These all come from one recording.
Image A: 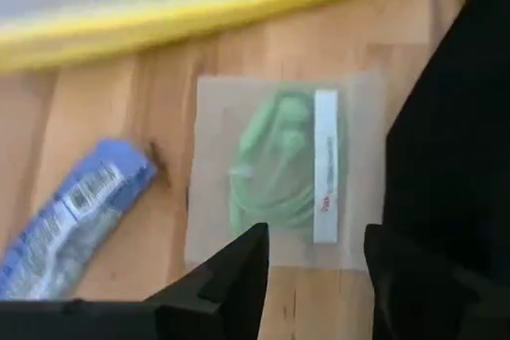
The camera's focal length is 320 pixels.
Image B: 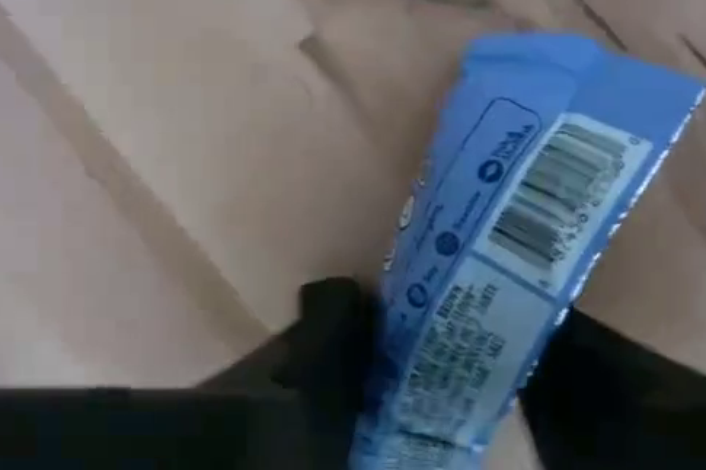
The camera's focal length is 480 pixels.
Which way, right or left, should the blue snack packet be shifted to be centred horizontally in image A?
right
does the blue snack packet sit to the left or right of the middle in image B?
right
